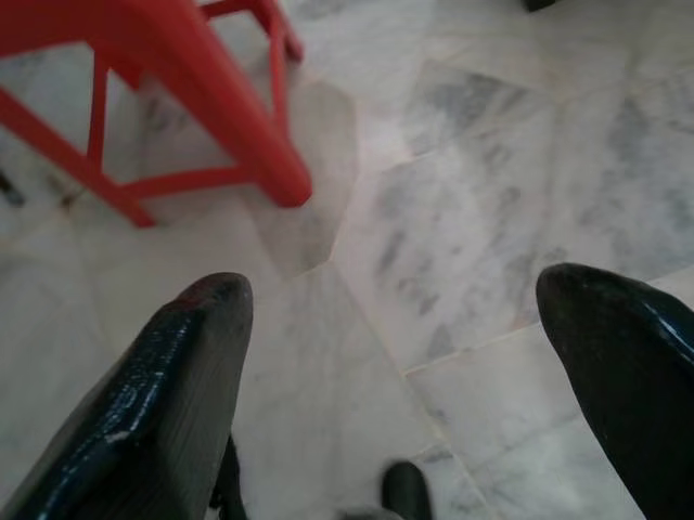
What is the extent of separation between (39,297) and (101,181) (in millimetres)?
306

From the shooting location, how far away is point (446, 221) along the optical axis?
717 millimetres

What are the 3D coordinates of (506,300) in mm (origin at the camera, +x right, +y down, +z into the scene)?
(249, 72, 673)

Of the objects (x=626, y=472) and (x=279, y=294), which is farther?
(x=279, y=294)

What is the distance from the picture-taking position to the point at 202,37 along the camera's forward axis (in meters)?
0.472

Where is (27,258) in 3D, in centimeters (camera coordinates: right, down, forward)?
(-61.9, 0.9, 86.2)

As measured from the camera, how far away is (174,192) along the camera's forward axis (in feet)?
2.452

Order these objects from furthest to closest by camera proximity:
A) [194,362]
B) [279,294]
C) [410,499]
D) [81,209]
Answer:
[81,209] > [279,294] > [410,499] > [194,362]

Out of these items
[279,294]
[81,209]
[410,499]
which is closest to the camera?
[410,499]

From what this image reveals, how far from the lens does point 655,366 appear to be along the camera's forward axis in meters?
0.066

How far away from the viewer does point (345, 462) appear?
65.3 centimetres

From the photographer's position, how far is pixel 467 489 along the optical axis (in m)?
0.618

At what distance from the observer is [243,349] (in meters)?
0.099

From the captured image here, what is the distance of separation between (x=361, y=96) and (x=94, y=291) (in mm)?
619

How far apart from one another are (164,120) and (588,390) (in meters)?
0.923

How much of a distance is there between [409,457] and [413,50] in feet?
2.305

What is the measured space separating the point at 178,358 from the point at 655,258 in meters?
0.773

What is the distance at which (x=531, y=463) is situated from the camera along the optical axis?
613 millimetres

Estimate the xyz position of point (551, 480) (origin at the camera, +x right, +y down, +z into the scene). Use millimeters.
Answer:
(287, 314, 605)

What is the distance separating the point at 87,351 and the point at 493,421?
2.350 feet

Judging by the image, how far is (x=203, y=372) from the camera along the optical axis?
0.231 feet

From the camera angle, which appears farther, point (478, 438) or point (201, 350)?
point (478, 438)
